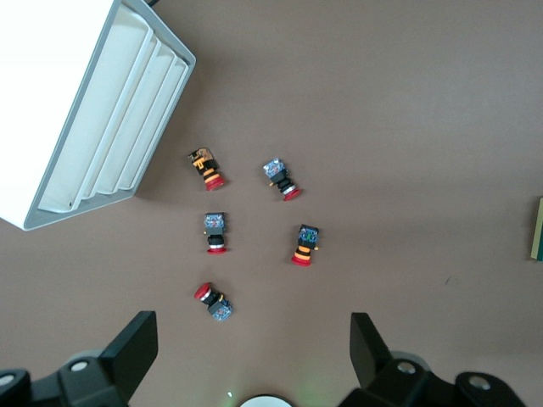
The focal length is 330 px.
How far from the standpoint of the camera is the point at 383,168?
624 mm

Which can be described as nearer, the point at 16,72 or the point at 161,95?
the point at 16,72

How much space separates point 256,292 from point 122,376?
0.566 m

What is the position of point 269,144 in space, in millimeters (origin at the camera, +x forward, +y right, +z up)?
(618, -9, 117)

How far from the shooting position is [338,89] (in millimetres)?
599

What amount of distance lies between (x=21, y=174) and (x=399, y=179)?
1.900 ft

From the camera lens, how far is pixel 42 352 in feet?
2.301

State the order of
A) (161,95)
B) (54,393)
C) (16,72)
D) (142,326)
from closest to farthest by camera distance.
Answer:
1. (54,393)
2. (142,326)
3. (16,72)
4. (161,95)

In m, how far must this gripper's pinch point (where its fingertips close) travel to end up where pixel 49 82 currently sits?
0.323

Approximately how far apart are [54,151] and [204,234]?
1.133ft

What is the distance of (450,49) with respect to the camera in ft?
1.920

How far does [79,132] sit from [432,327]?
71.6 centimetres

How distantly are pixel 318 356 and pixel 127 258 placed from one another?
44.7cm

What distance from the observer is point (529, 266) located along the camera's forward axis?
2.154 feet

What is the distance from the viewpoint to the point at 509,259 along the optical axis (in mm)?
654

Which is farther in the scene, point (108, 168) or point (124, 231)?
point (124, 231)

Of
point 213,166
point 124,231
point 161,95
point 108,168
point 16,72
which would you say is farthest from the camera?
point 124,231

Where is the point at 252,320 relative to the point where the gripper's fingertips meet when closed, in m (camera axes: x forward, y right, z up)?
(0.519, -0.035, -0.175)

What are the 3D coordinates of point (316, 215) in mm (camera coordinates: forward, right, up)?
(641, 81, -17)

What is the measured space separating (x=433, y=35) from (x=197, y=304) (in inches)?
26.86

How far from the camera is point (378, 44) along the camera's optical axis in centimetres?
58.5

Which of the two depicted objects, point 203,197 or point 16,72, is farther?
point 203,197

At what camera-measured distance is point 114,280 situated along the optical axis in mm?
671

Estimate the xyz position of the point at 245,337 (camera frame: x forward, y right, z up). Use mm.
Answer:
(690, -60, -273)

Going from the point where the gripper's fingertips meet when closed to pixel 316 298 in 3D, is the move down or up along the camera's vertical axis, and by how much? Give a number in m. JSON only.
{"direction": "down", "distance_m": 0.124}

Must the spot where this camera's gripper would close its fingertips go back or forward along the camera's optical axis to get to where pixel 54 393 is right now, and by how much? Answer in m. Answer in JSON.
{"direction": "back", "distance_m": 0.065}

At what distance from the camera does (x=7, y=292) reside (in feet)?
2.223
